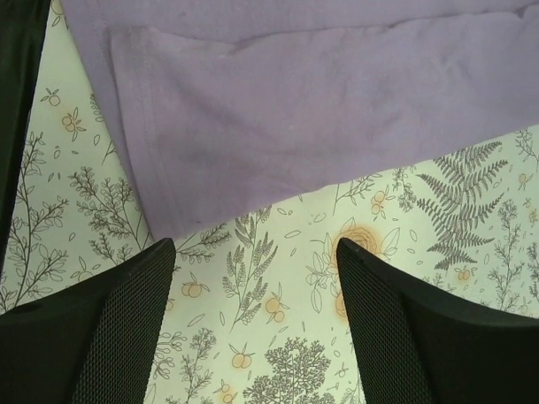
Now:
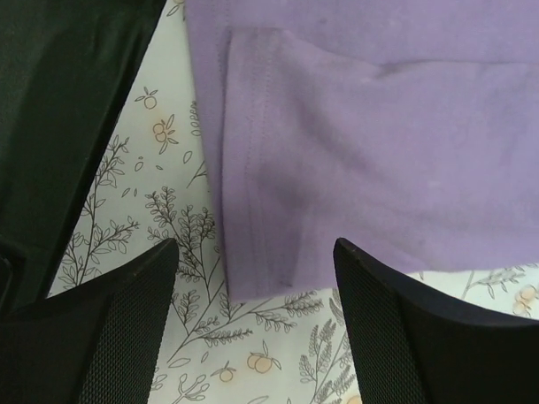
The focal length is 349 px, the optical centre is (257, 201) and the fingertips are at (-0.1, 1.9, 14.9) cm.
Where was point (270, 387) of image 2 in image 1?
[204, 306]
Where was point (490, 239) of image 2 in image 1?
[343, 161]
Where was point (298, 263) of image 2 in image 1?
[204, 206]
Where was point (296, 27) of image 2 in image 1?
[163, 21]
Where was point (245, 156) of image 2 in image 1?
[143, 131]
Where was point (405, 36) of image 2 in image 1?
[250, 17]
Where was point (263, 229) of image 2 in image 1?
[170, 185]
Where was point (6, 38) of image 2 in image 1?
out of view
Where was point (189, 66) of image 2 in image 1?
[81, 65]
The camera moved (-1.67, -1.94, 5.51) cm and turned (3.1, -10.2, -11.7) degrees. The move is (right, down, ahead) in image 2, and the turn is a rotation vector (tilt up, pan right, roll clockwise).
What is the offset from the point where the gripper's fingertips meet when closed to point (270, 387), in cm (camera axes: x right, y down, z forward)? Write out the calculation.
Match in image 1: (204, 306)
Lens distortion: small
Corrected for the turn = (204, 306) rotated by (-3.1, 10.2, 11.7) degrees = (244, 318)
Parallax in y = 318 − 387 = -69 px
Pixels from centre = 318 − 201 = 117 px
Depth = (focal length × move down − pixels from centre × move ahead) ÷ parallax = (349 × (-1.94) − 117 × 5.51) ÷ (-69) = (-677.06 − 644.67) ÷ (-69) = -1321.73 ÷ (-69) = 19.2 cm
Right of the camera = (x − centre x) × depth ÷ focal length = (270 − 257) × 19.2 ÷ 349 = 0.7 cm
Down from the camera = (y − centre y) × depth ÷ focal length = (387 − 201) × 19.2 ÷ 349 = 10.2 cm
Offset = (right, down, depth) − fingertips = (0.7, 10.2, 19.2) − (-0.1, 1.9, 14.9) = (0.8, 8.3, 4.3) cm
Between the fingers? no
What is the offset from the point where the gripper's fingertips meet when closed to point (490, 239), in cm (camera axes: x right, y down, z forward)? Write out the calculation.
Match in image 1: (343, 161)
Lens distortion: small
Corrected for the turn = (343, 161) rotated by (-3.1, 10.2, 11.7) degrees = (417, 204)
Parallax in x = 417 − 490 = -73 px
Pixels from centre = 417 − 257 = 160 px
Depth = (focal length × move right − pixels from centre × move ahead) ÷ parallax = (349 × (-1.67) − 160 × 5.51) ÷ (-73) = (-582.83 − 881.6) ÷ (-73) = -1464.43 ÷ (-73) = 20.1 cm
Right of the camera = (x − centre x) × depth ÷ focal length = (490 − 257) × 20.1 ÷ 349 = 13.4 cm
Down from the camera = (y − centre y) × depth ÷ focal length = (239 − 201) × 20.1 ÷ 349 = 2.2 cm
Offset = (right, down, depth) − fingertips = (13.4, 2.2, 20.1) − (-0.1, 1.9, 14.9) = (13.5, 0.3, 5.2) cm
Between the fingers? no
